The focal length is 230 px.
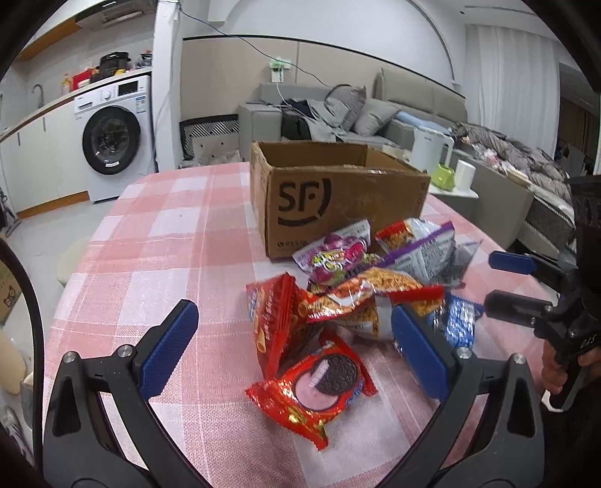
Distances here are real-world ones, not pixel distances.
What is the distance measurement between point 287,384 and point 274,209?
0.176 meters

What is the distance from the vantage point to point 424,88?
7.397 ft

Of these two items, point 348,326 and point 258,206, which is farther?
point 258,206

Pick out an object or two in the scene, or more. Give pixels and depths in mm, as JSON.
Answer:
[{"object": "open box", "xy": [338, 199], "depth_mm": 267}, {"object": "red cookie pack", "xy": [319, 379], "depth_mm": 141}]

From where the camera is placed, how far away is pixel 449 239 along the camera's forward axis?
18.0cm

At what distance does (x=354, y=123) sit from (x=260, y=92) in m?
1.000

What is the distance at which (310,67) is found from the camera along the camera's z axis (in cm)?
195.5

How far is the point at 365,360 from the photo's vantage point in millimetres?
185

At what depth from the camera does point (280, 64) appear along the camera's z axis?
1.870 metres

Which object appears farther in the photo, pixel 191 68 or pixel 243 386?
pixel 191 68

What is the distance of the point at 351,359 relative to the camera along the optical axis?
152 millimetres

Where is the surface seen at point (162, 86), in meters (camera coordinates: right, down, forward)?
(-1.042, -1.172, 1.311)

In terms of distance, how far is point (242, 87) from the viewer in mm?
1940

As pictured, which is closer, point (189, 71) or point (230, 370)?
point (230, 370)

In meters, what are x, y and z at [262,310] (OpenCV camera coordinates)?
(-0.025, 0.057, 0.169)

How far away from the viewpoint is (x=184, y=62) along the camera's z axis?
62.54 inches

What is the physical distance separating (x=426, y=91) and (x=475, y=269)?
10.476 feet

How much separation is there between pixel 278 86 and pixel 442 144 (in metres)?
1.676
